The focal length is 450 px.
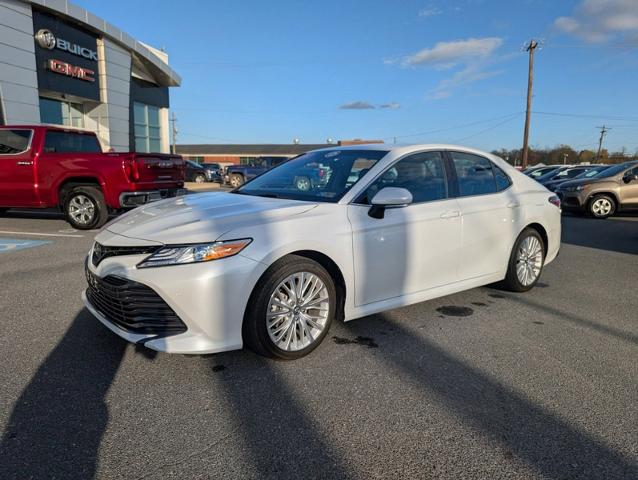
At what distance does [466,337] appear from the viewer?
12.3 feet

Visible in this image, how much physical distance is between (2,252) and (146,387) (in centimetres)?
525

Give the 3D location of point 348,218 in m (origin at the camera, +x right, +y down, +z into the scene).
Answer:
(0.22, -0.16, 3.43)

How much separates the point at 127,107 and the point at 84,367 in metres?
24.2

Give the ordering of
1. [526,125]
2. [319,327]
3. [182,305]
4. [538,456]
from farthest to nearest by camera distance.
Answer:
1. [526,125]
2. [319,327]
3. [182,305]
4. [538,456]

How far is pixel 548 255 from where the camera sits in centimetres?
529

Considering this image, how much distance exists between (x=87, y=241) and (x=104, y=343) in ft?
15.9

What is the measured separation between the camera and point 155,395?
2.76 meters

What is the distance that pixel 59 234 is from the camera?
27.3ft

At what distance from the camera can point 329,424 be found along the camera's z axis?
8.19ft

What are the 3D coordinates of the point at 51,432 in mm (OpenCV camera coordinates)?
(-1395, 1004, 2359)

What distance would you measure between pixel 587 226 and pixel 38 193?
1213cm

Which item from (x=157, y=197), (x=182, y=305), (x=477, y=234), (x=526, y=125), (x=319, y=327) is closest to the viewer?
(x=182, y=305)

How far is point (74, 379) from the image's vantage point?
115 inches

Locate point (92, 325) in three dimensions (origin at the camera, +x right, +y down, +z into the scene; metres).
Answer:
(-1.91, 0.72, 3.82)

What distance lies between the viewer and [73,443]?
2.27 meters

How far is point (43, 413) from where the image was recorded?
2535mm

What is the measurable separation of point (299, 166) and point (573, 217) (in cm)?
1123

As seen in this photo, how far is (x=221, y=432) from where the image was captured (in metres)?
2.40

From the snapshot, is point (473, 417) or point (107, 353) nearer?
point (473, 417)

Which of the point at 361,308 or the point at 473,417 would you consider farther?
the point at 361,308

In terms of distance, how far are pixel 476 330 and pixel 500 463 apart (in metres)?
1.81

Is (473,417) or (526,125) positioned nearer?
(473,417)
